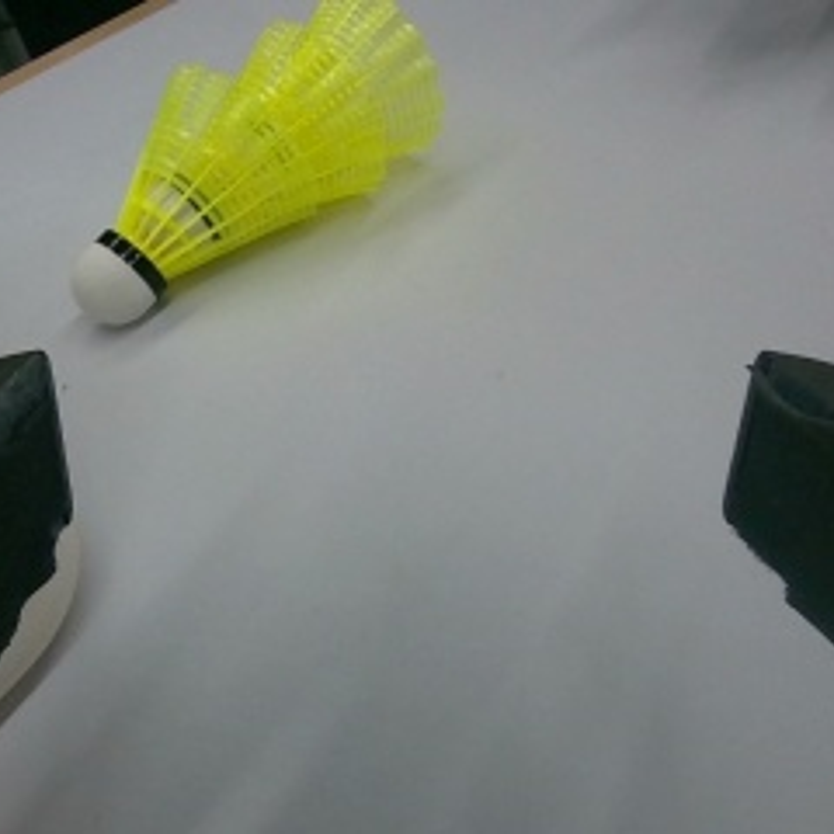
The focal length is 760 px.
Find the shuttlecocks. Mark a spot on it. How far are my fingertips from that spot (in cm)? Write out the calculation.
Where the fingertips would meet: pixel (380, 385), depth: about 10.8 cm
Shuttlecocks: pixel (283, 147), depth: about 24.8 cm
Ahead = object depth - fingertip depth = 24.8 - 10.8 = 14.0 cm
Right of the fingertips: about -2.6 cm
Down from the fingertips: about -8.4 cm
Straight-line distance = sqrt(ahead^2 + right^2 + down^2) = sqrt(14.0^2 + (-2.6)^2 + (-8.4)^2) = 16.5 cm
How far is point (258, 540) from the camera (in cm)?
17.5
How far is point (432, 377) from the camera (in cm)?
20.7
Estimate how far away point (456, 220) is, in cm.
26.3
